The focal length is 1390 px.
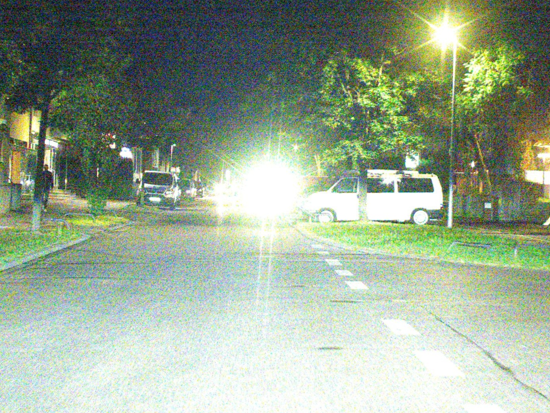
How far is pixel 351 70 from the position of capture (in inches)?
1951

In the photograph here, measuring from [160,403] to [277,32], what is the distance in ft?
120

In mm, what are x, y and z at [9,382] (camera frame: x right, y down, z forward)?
(-1971, 1301, 10331)

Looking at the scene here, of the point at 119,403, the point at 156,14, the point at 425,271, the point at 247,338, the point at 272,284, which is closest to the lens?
the point at 119,403

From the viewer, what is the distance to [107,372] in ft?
36.4

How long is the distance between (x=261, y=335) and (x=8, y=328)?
8.55ft

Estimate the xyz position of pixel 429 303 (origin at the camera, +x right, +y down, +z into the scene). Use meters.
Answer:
(1.96, 1.22, 17.68)

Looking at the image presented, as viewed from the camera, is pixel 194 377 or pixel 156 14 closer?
pixel 194 377

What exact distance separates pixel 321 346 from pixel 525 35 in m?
28.2

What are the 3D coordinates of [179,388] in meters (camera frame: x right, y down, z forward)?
(-0.70, 1.32, 10.22)

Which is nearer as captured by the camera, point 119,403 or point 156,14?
point 119,403

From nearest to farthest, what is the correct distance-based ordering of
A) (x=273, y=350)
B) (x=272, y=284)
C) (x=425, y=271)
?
1. (x=273, y=350)
2. (x=272, y=284)
3. (x=425, y=271)

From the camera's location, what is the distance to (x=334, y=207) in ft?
160

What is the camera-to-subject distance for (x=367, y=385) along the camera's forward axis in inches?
411

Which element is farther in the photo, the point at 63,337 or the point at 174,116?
the point at 174,116

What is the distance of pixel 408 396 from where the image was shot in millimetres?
9970

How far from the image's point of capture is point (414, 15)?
144 ft

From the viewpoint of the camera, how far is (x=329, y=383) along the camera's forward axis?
413 inches

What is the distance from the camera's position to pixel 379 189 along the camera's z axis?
47.0m

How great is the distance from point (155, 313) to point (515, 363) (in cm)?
529

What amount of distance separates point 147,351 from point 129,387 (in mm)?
2201

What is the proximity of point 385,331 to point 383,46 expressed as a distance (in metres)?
33.4

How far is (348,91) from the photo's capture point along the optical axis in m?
48.2
